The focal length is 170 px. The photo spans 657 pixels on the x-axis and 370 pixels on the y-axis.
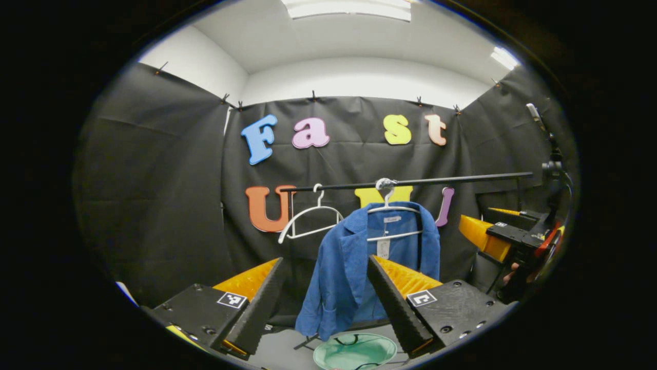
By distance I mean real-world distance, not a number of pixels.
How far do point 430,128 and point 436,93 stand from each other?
0.975 m

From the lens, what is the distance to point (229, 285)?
0.082 m

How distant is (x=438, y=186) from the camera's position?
34.35 inches

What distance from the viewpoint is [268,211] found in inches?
34.51

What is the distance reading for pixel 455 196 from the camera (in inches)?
33.90

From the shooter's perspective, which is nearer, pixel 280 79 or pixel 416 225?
pixel 416 225

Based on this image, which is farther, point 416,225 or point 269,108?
point 269,108

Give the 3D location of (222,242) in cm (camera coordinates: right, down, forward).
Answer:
(-59.7, 34.3, 75.5)

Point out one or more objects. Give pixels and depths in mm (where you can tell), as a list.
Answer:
- blue jacket (359, 267): 352 mm
- green hamper (354, 352)

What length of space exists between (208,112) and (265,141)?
44.2 cm

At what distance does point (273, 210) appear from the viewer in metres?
0.877

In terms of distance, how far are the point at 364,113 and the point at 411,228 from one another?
32.63 inches

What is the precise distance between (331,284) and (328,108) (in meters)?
1.032

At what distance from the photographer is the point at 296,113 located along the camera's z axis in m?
0.915

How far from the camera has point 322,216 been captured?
2.884ft

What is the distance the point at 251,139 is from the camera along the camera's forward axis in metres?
0.883

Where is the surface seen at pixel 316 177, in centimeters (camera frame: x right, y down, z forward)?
(-5.6, -7.5, 87.8)

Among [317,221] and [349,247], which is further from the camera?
[317,221]
